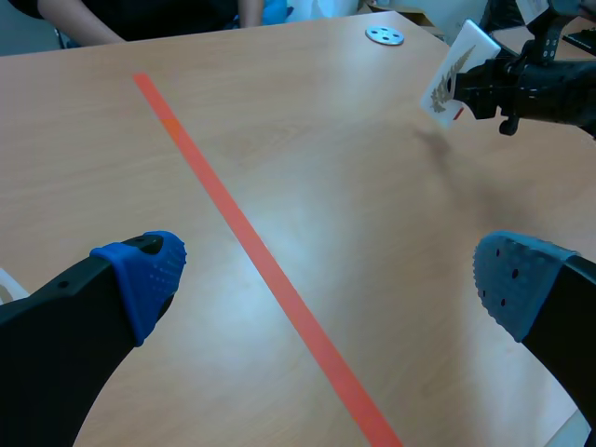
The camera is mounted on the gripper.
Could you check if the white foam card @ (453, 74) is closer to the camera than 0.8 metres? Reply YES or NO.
YES
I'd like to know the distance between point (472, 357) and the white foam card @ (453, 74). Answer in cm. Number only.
32.2
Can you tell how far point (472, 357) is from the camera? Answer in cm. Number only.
30.7
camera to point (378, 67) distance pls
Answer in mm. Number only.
565
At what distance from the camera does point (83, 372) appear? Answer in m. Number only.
0.075
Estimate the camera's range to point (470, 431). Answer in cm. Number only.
27.1
